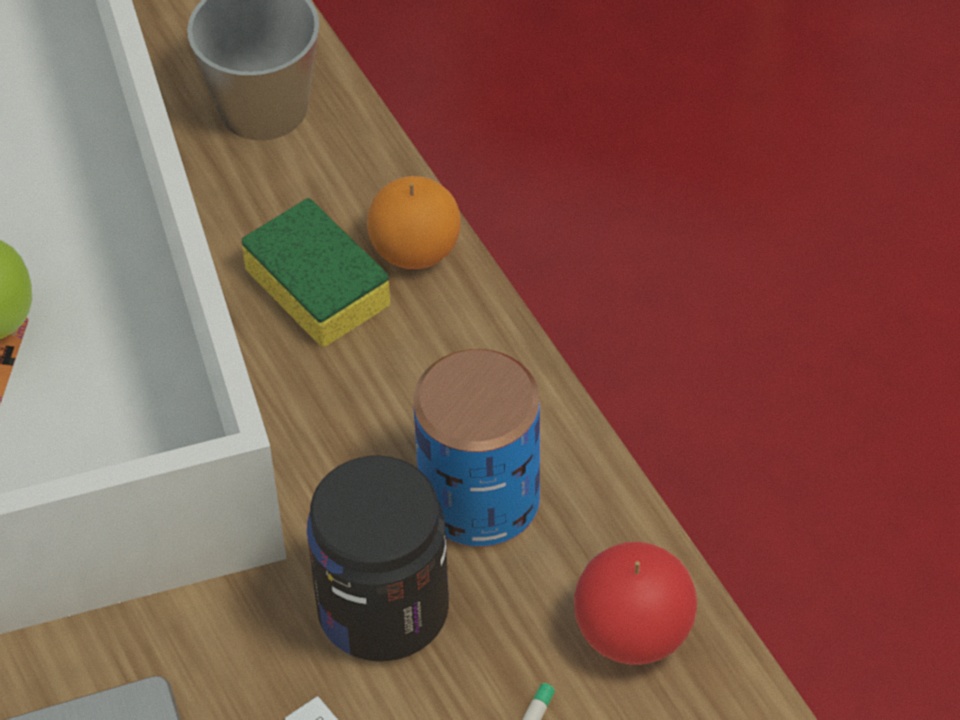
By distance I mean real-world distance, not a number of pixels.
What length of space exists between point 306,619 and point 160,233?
0.317 meters

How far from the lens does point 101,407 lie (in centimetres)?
169.6

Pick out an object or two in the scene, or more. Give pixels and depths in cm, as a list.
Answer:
- jar [378, 558]: 149.7 cm
- cup [254, 48]: 184.8 cm

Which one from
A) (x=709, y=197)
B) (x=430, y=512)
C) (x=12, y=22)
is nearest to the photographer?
(x=430, y=512)

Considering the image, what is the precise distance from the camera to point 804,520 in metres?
2.631

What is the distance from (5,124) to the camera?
6.041ft

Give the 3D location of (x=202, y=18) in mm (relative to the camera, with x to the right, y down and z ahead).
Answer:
(-187, -230, 1803)

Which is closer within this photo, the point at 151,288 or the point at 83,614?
the point at 83,614

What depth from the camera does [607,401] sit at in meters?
2.722

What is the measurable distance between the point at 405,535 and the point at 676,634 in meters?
0.170

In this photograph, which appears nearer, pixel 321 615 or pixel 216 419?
pixel 321 615

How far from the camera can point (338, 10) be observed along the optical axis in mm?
3059

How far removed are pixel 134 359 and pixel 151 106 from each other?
0.533 ft

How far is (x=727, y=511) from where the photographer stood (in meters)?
2.640

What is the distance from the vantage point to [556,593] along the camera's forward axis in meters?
1.610

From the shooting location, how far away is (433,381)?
1.570 m

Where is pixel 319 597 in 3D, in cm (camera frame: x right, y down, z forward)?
(-9.3, 13.8, 156.0)

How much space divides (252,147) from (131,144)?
0.083 metres
